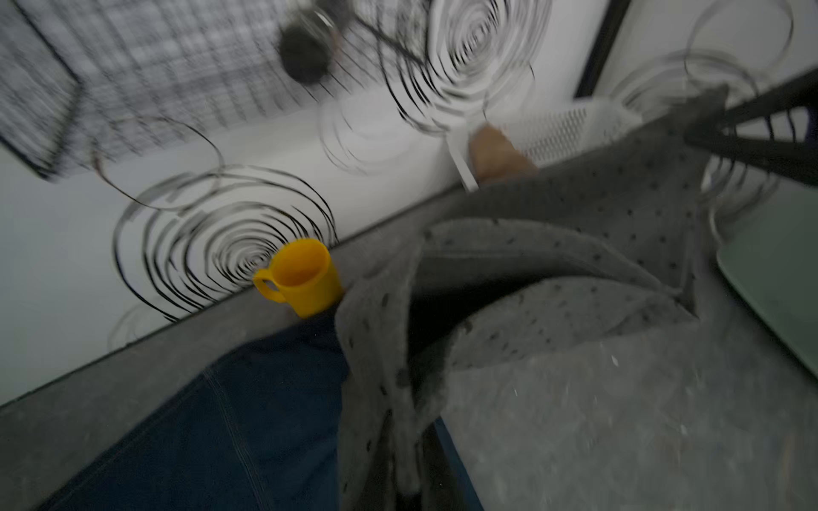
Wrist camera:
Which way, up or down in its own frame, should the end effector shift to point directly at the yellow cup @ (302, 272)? down
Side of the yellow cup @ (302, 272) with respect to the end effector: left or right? left
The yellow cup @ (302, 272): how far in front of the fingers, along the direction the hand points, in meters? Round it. 0.31
